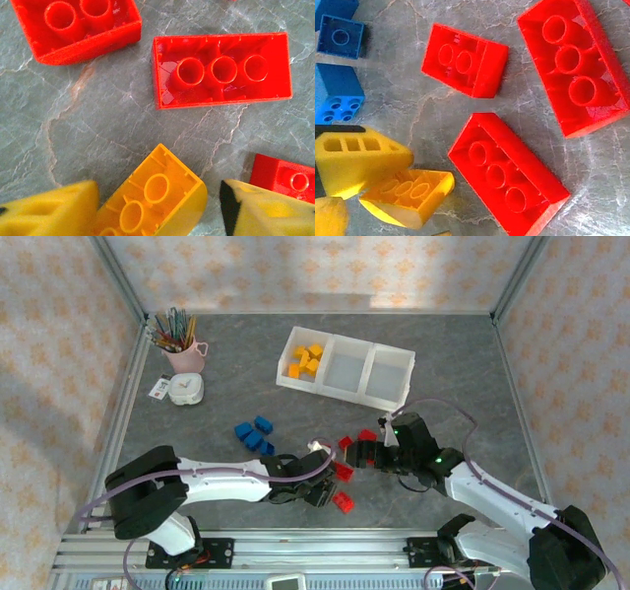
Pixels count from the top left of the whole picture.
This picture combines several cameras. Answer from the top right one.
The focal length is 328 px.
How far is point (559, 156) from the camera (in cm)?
17.0
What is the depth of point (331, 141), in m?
0.197
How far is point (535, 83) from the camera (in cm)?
18.0
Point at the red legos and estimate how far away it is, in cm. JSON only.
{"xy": [574, 59], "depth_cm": 15.1}
